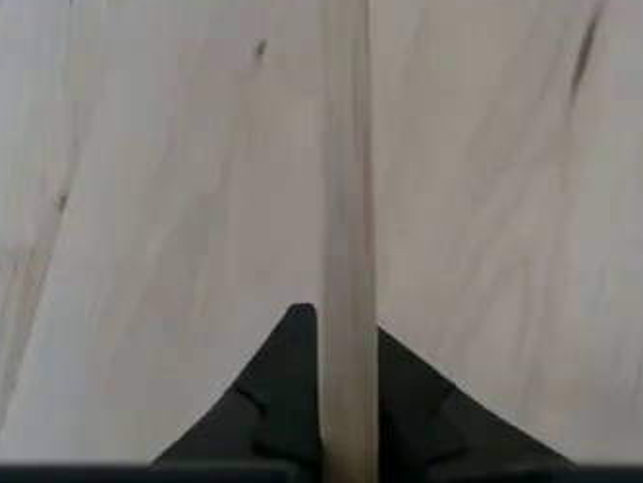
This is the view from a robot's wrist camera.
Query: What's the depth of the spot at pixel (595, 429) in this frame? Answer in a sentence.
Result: From where the picture was taken, the spot at pixel (595, 429) is about 15 centimeters away.
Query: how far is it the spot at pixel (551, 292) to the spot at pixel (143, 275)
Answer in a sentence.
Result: distance from the spot at pixel (551, 292) to the spot at pixel (143, 275) is roughly 11 centimeters
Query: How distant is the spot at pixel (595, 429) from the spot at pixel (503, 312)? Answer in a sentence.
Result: The distance separating the spot at pixel (503, 312) and the spot at pixel (595, 429) is roughly 3 centimeters.
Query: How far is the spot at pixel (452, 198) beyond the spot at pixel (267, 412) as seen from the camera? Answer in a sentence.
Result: Measured from the camera, the spot at pixel (452, 198) sits behind the spot at pixel (267, 412) by 10 centimeters.
